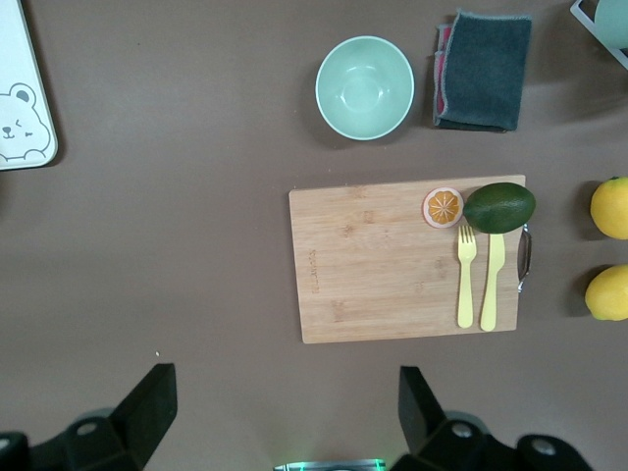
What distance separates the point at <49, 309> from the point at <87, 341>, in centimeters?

Roughly 7.8 centimeters.

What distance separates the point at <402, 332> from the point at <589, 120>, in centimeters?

Roughly 39.6 centimeters.

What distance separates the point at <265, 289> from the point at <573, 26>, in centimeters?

Roughly 55.1 centimeters.

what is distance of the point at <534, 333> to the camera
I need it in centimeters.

Depth: 58.9 centimeters.

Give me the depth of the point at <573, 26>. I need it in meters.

It's about 0.488 meters away.

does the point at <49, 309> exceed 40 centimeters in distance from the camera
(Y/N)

Y

